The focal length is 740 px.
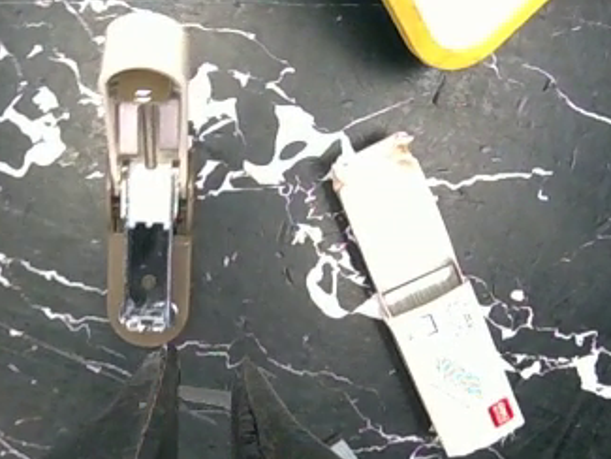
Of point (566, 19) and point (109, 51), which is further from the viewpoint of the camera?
point (566, 19)

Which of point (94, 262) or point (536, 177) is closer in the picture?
point (94, 262)

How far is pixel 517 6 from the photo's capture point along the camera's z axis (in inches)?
8.76

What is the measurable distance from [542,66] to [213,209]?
0.389 ft

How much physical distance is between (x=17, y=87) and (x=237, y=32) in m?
0.07

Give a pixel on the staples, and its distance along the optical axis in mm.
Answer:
(427, 300), 247 mm

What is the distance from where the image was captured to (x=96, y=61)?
0.23 metres

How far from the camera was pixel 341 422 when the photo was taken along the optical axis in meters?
0.26

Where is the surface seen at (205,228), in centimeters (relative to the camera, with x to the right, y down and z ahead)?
(-3.4, 0.0, 24.8)

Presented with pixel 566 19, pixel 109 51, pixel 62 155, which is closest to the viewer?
pixel 109 51

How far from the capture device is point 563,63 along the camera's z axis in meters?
0.26

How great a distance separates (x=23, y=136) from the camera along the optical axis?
234 mm

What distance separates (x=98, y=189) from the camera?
240 millimetres

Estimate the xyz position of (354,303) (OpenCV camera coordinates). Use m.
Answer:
(0.016, 0.026, 0.259)

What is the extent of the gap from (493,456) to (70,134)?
0.620 ft

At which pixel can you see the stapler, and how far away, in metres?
(143, 185), 0.223 metres

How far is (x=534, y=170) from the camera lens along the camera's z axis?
10.35 inches

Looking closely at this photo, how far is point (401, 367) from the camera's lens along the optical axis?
10.43 inches

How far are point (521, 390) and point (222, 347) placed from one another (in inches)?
4.30
